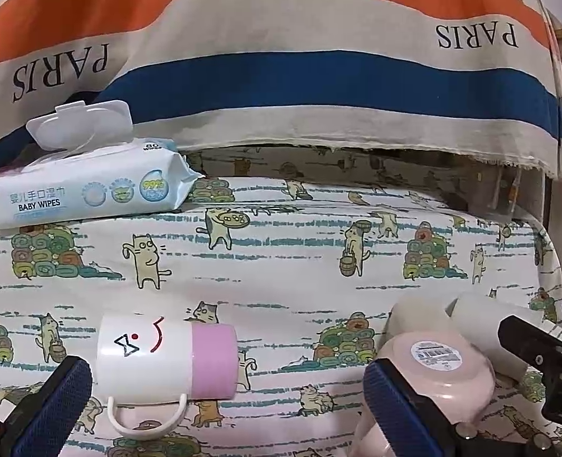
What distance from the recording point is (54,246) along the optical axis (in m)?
0.23

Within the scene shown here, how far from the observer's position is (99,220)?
24.6 centimetres

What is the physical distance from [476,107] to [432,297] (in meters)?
0.25

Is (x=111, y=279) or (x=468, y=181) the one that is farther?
(x=468, y=181)

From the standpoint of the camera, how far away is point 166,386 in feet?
0.68

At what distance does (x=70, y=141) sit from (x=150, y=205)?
114 millimetres

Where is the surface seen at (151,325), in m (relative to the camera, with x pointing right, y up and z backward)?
(-0.097, -0.072, -0.221)

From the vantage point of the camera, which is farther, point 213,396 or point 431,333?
point 213,396

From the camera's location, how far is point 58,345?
247mm

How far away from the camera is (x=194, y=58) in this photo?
0.29 m

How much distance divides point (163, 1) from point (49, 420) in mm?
365

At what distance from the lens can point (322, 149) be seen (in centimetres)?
44.9

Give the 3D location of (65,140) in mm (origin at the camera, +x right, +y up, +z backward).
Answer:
(-203, 92, -255)

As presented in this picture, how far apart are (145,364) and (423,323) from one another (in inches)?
9.37

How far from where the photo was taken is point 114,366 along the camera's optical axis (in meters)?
0.19

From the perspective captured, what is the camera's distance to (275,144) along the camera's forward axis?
0.38m

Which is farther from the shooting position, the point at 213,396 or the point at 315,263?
the point at 315,263
